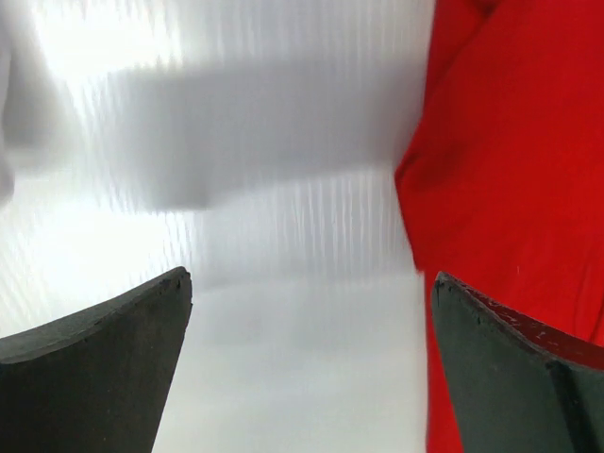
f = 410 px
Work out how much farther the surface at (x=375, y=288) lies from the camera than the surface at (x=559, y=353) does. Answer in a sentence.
It's 140 millimeters deeper.

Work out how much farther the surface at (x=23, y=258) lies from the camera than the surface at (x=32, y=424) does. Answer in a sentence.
It's 102 millimeters deeper.

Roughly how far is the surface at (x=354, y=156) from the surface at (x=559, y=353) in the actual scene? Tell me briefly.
Close to 121 millimeters.

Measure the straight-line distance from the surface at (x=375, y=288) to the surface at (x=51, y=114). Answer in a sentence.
That's roughly 160 millimeters.

